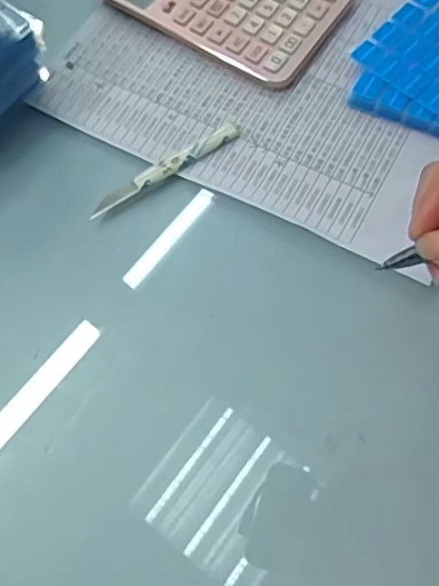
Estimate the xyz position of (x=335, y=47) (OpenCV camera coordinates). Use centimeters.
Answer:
(8.2, -17.3, 42.6)

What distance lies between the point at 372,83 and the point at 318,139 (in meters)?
0.053

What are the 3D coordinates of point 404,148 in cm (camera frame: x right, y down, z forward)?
(12.0, -9.4, 39.6)

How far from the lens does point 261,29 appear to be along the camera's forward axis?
1.387ft

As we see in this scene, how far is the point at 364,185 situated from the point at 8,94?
0.235 metres

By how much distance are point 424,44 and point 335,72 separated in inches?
2.44

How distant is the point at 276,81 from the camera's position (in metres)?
0.410

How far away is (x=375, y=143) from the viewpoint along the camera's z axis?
39.7 centimetres

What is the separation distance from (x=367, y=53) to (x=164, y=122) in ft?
0.478

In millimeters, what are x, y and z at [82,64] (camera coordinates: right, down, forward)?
(-96, -162, 435)

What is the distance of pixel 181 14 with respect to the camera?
1.414 feet

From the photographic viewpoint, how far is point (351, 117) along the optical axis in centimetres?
40.5

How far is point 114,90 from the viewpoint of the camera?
428 mm

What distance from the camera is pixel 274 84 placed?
40.9cm

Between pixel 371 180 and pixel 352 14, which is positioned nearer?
pixel 371 180

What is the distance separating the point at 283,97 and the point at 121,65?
118mm

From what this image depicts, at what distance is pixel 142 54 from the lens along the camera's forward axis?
439mm

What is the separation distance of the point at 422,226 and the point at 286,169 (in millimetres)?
144

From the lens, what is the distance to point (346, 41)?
429 millimetres
